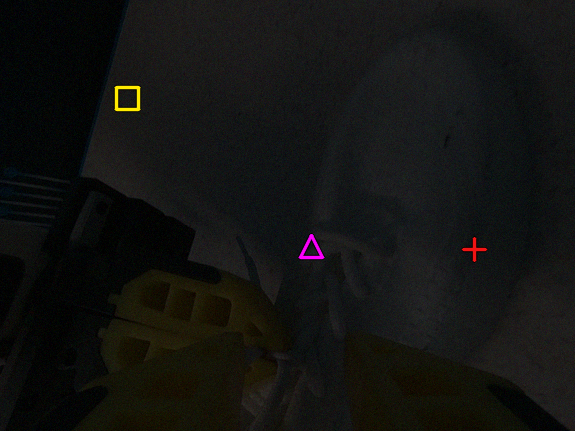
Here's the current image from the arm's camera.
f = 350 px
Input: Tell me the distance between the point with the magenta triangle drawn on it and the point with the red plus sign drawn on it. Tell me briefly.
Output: Straight line: 61 millimetres.
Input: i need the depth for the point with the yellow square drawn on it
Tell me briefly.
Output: I'd estimate 477 millimetres.
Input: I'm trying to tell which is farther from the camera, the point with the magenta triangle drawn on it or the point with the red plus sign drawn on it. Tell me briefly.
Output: Farther: the point with the magenta triangle drawn on it
